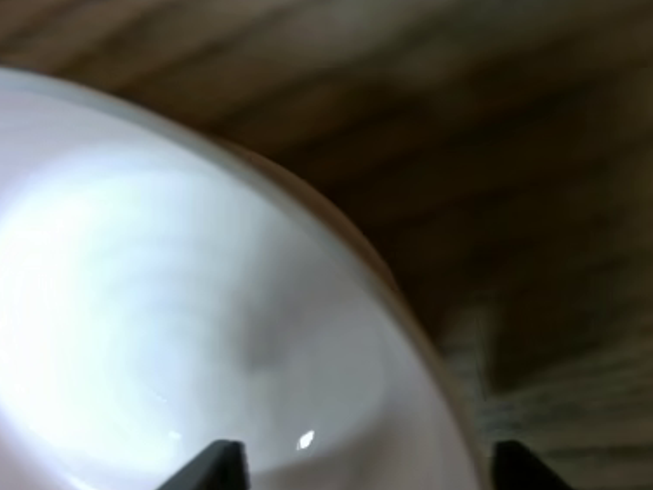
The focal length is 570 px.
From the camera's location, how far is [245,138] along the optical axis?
104 mm

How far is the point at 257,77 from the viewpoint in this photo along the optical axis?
0.331 feet

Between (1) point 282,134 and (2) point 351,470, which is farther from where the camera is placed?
(2) point 351,470

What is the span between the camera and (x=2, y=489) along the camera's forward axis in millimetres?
135

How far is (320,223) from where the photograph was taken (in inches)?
4.15

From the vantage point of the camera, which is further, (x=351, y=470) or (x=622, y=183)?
(x=351, y=470)

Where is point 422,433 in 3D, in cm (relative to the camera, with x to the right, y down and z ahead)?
(2.0, 3.9, 11.3)

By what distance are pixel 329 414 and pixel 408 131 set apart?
0.063m

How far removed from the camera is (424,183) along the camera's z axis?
10.0 centimetres

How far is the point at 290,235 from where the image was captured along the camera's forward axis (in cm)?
11.1

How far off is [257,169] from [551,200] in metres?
0.053

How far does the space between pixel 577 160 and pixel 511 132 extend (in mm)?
12

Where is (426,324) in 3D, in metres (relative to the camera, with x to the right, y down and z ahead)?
(0.020, 0.015, 0.109)

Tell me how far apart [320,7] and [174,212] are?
48 millimetres

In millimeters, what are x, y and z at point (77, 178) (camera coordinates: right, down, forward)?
(-50, -13, 117)

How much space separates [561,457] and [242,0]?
0.105 m

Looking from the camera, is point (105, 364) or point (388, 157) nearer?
point (388, 157)

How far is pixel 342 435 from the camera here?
0.122m

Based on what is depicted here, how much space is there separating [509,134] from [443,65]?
0.053ft

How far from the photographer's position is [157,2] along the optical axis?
10.1 centimetres

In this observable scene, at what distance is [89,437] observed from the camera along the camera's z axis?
0.138 m
